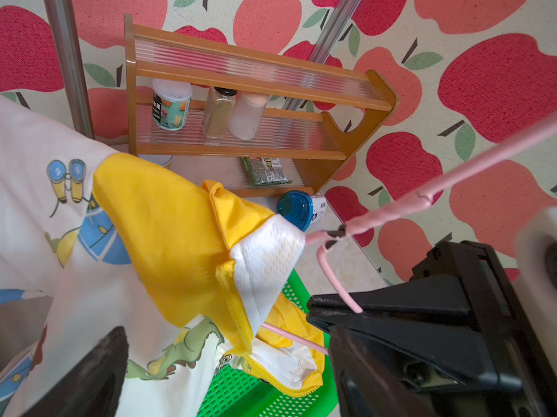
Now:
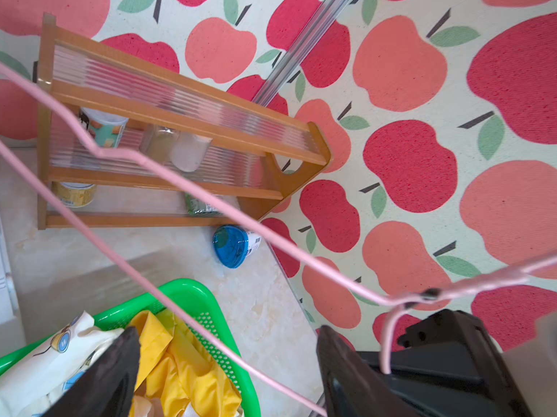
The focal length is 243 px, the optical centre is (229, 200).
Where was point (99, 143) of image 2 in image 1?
[170, 121]
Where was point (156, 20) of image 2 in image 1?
[205, 8]
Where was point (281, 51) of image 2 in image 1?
[329, 9]
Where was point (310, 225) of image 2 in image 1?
[382, 186]
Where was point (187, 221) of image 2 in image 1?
[250, 193]
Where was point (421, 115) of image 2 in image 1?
[513, 26]
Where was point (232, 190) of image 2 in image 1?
[292, 153]
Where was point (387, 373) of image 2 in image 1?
moved
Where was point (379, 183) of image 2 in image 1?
[463, 120]
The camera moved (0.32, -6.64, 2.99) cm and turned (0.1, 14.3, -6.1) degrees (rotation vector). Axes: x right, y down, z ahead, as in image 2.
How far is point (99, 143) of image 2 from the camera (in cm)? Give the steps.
In image 1: (170, 121)
Lens distortion: small, but non-square pixels can throw off triangulation
Estimated depth ~ 36.8 cm
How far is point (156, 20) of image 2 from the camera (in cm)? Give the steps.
In image 1: (205, 8)
Lens distortion: small, but non-square pixels can throw off triangulation
Estimated depth ~ 42.7 cm
